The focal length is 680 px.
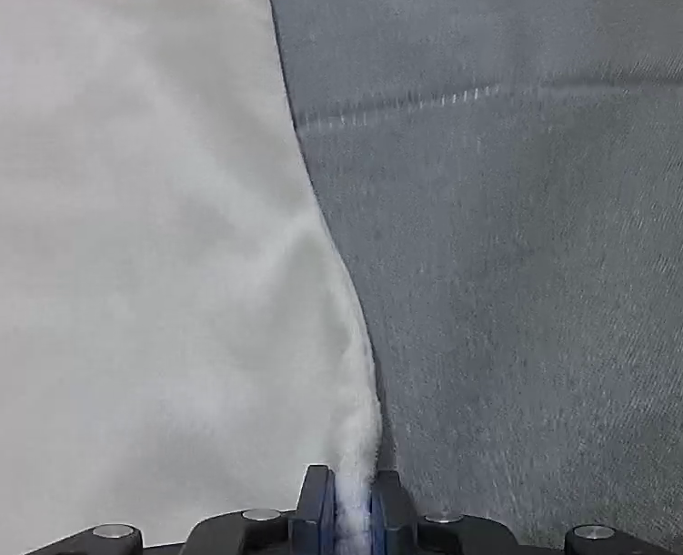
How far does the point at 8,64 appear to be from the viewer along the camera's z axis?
0.264 meters

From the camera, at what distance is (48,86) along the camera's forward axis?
25.5 centimetres

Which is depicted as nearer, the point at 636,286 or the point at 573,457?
the point at 573,457

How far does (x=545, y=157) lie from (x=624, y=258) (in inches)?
1.80

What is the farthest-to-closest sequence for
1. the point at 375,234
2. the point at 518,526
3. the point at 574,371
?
the point at 375,234, the point at 574,371, the point at 518,526

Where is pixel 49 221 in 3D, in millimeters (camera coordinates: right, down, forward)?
(-101, -21, 222)

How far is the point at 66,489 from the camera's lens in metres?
0.176

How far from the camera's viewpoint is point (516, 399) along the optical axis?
18.6 centimetres

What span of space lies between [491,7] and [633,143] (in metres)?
0.087

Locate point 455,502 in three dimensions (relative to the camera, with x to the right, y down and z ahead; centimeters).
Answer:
(3.0, 5.9, 17.3)

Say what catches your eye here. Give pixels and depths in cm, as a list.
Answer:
- bed cover [678, 224]: 21.2 cm

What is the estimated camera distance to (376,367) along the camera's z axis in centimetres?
19.2

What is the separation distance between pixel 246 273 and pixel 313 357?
0.035m

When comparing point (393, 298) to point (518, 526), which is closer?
point (518, 526)

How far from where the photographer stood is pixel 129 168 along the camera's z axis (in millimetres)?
231

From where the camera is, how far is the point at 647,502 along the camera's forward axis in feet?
0.554

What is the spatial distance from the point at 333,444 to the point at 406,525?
7.8 centimetres

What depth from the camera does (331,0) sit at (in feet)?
0.899
